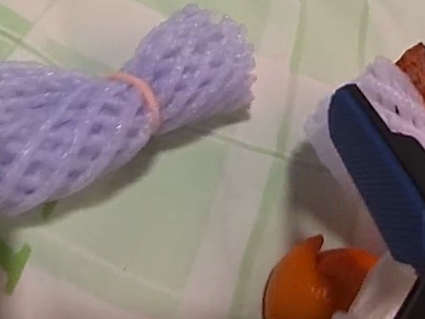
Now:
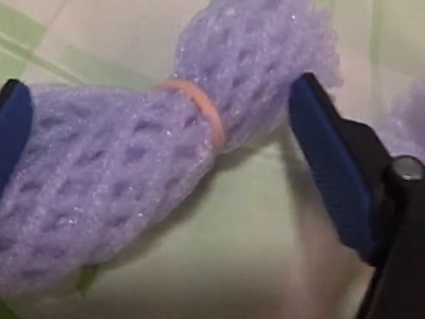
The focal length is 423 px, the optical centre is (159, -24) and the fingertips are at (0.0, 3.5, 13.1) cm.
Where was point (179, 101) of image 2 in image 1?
[133, 93]
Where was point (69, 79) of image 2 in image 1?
[48, 62]
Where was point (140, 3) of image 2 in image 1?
[107, 11]
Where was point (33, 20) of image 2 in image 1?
[24, 18]
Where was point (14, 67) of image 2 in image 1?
[6, 49]
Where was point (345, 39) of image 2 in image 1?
[270, 52]
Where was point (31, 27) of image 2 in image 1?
[22, 22]
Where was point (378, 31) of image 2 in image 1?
[300, 49]
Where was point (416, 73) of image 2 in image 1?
[332, 82]
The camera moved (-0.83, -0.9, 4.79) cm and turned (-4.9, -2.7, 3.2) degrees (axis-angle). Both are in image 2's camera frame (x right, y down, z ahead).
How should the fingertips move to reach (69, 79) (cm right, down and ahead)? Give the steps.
Same point in image 1: (48, 62)
Lens distortion: small
With the camera's turn undone = (48, 62) rotated by (4.9, 2.7, -3.2) degrees = (74, 30)
Shift in y = 30 − 79 = -49 px
Pixels from centre = 30 − (-24) = 54 px
Depth = (focal length × move down − pixels from centre × move ahead) / shift = (423 × (-0.9) − 54 × 4.79) / (-49) = (-380.7 − 258.66) / (-49) = -639.36 / (-49) = 13.0 cm
Right of the camera ≈ -2.9 cm
Down from the camera ≈ 3.3 cm
Offset = (right, down, depth) − fingertips = (-2.9, 3.3, 13.0) − (0.0, 3.5, 13.1) = (-2.9, -0.2, -0.1) cm
Between the fingers? maybe
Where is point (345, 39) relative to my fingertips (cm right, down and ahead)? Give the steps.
Same point in image 1: (270, 52)
Lens distortion: too large to triangulate
Estimated depth ≈ 16.0 cm
Right of the camera ≈ 7.6 cm
Down from the camera ≈ 2.6 cm
Offset = (right, down, depth) − fingertips = (7.6, 2.6, 16.0) − (0.0, 3.5, 13.1) = (7.6, -0.9, 2.9) cm
Between the fingers? no
